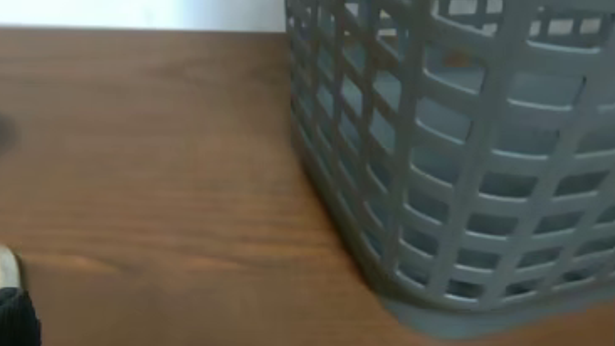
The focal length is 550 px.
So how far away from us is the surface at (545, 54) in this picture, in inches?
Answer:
I'd estimate 7.3 inches.
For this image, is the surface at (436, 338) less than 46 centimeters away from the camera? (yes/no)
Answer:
Yes.
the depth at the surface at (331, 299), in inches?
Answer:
Its depth is about 12.5 inches.
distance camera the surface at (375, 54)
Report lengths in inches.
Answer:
Estimated at 9.5 inches.
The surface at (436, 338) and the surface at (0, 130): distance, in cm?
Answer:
My estimate is 35.1 centimeters.
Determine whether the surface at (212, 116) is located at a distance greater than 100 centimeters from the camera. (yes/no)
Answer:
No.
